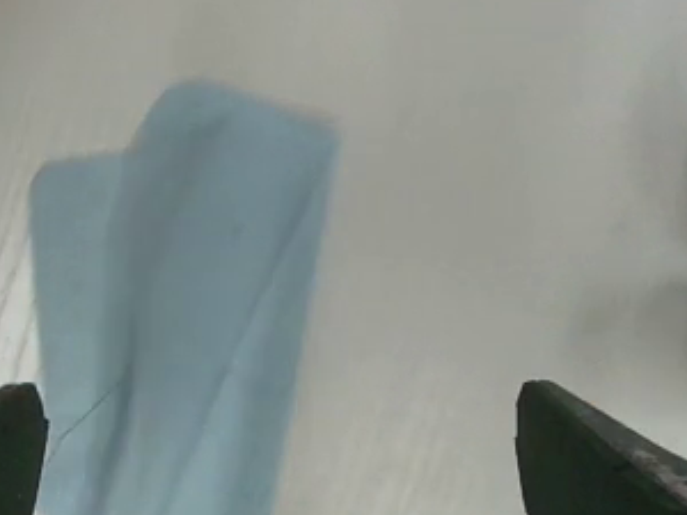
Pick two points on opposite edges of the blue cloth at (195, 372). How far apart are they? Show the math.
Physical size ≈ 6.8 cm
Edge pixels: (42, 347), (291, 388)
Size in the image = sqrt((291 - 42)^2 + (388 - 347)^2) = 252 px
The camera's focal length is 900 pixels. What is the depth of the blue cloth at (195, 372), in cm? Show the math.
Distance = focal length * physical size / size in the image = 900 * 6.8 / 252 = 24.3 cm
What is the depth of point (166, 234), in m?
0.24
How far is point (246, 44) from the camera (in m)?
0.24
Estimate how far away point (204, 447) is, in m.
0.24
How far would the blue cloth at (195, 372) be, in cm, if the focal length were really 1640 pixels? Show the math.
Distance = focal length * physical size / size in the image = 1640 * 6.8 / 252 = 44.3 cm
